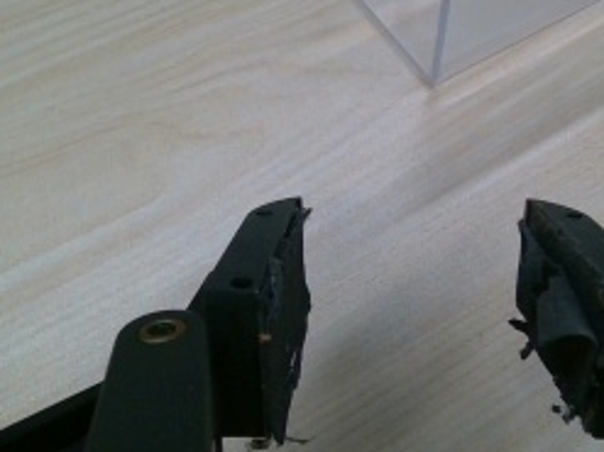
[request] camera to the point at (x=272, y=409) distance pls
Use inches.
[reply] roughly 3.1 in
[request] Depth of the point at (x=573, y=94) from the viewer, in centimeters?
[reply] roughly 15.7 cm
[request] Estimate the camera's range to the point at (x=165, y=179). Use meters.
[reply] roughly 0.162 m
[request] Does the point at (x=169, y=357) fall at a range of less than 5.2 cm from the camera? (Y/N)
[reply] N
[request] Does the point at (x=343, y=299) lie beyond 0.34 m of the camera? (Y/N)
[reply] N
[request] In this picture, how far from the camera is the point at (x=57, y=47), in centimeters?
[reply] roughly 18.9 cm
